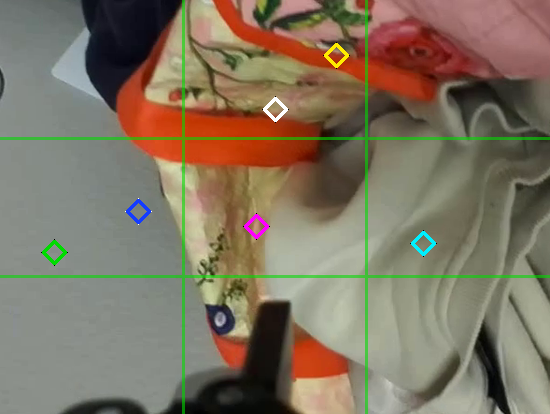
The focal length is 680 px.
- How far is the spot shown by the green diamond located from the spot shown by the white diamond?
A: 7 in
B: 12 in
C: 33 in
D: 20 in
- D
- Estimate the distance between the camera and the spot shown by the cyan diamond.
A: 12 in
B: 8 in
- A
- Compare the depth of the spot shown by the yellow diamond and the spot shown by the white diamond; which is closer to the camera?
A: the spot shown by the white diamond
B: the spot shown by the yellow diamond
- B
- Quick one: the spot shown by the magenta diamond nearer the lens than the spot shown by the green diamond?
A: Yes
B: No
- A
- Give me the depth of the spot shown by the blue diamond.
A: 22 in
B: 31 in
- B
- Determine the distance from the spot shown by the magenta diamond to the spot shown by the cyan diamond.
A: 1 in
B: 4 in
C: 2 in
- B
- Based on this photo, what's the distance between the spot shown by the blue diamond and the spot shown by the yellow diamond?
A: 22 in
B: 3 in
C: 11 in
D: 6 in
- A
